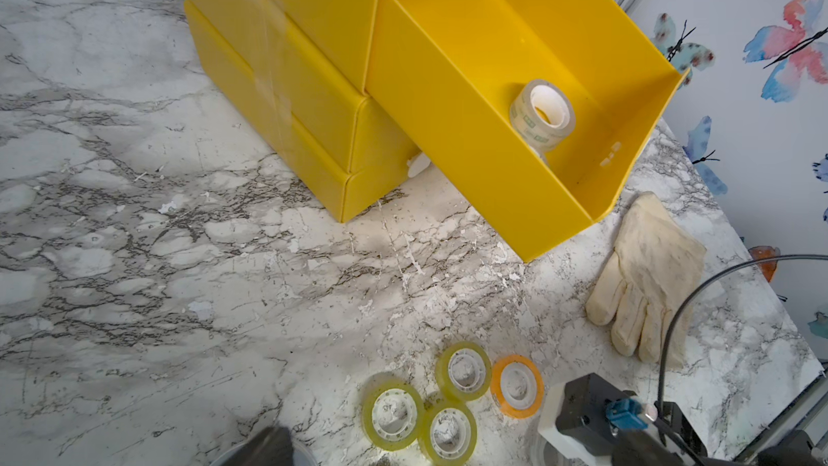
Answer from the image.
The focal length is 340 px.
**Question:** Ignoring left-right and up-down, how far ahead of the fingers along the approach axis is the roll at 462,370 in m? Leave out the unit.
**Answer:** 0.174

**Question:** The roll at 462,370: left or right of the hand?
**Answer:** right

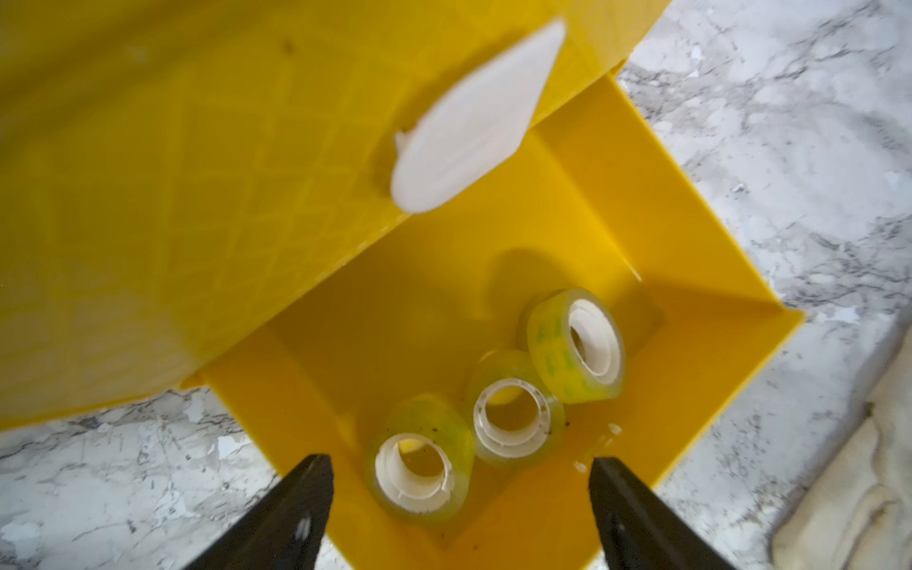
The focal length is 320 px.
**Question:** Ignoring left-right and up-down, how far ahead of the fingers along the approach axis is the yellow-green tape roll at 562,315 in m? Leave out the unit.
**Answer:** 0.054

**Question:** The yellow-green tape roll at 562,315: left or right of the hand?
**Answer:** right

